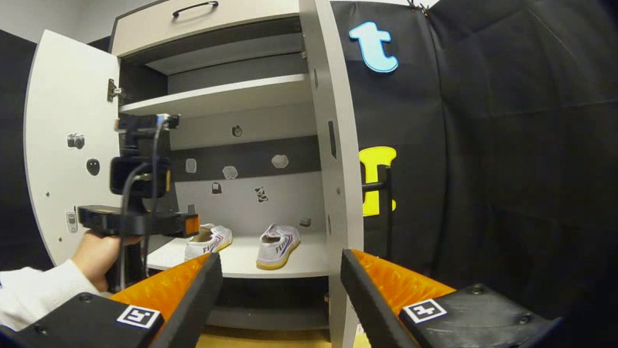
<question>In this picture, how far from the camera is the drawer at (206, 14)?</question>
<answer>413 mm.</answer>
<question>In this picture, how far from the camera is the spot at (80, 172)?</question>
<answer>327 mm.</answer>
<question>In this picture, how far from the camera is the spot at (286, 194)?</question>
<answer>756 mm.</answer>
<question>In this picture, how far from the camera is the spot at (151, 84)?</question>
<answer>591 mm.</answer>
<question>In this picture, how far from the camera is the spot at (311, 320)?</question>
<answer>552 mm.</answer>
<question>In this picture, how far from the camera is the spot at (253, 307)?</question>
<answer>616 mm.</answer>
